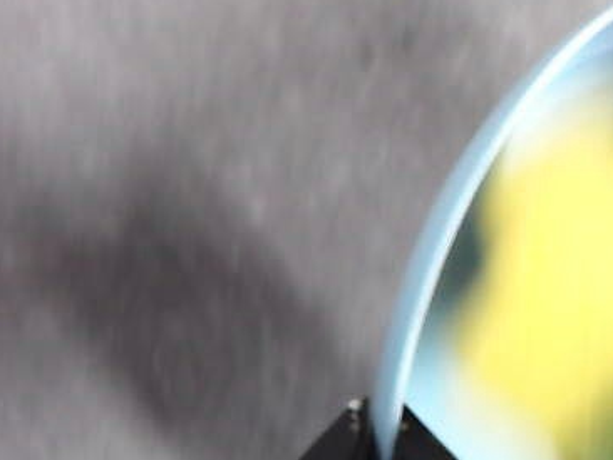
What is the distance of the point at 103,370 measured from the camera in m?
0.240

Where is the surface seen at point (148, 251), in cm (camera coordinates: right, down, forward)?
(-5.2, 0.7, 25.8)

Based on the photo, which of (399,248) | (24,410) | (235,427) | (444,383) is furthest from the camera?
(399,248)

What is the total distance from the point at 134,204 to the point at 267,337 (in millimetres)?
63

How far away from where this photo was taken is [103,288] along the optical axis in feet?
0.815

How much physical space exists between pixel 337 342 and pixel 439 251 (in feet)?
0.549

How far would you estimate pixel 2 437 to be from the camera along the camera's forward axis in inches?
8.79

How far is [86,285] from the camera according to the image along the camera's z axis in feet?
0.808

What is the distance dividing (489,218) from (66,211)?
0.495 ft

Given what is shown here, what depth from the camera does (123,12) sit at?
0.283 meters

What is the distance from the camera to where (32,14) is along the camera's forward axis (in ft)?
0.879

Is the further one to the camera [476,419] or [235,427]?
[235,427]

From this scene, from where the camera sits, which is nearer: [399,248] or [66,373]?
[66,373]

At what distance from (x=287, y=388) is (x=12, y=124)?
4.83 inches

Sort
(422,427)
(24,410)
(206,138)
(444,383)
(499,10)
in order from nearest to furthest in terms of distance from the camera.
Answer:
(422,427) → (444,383) → (24,410) → (206,138) → (499,10)

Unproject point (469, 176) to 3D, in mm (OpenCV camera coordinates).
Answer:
(27, -9, 123)

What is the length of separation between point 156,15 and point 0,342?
0.426 feet

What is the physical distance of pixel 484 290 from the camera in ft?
0.490

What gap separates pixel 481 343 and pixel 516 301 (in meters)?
0.013

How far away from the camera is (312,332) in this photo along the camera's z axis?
27.6cm

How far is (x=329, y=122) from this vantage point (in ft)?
1.009

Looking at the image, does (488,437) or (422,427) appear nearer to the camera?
(422,427)

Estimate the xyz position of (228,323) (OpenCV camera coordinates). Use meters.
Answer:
(-0.027, 0.032, 0.263)
